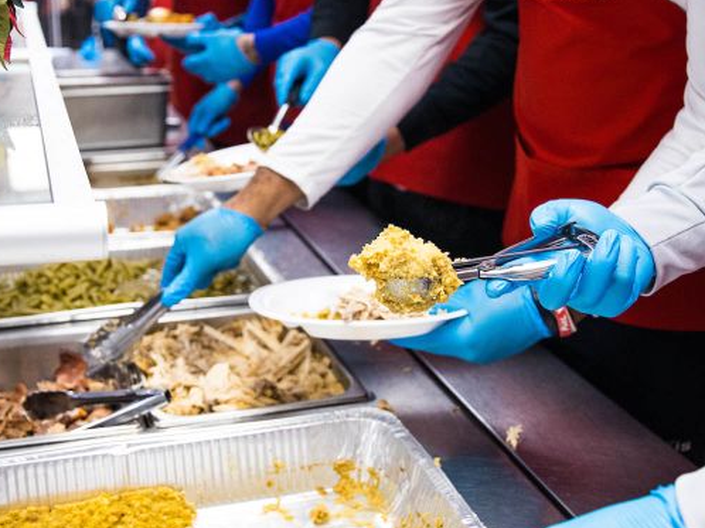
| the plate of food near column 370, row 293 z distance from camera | 4.0ft |
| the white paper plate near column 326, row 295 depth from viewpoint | 4.3ft |
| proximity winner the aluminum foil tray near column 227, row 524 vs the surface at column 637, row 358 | the aluminum foil tray near column 227, row 524 |
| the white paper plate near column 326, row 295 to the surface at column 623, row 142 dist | 1.2ft |
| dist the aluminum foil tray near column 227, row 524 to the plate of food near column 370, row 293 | 0.8ft |
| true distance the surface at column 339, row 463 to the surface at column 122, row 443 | 0.7ft |
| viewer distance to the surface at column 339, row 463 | 4.0ft |
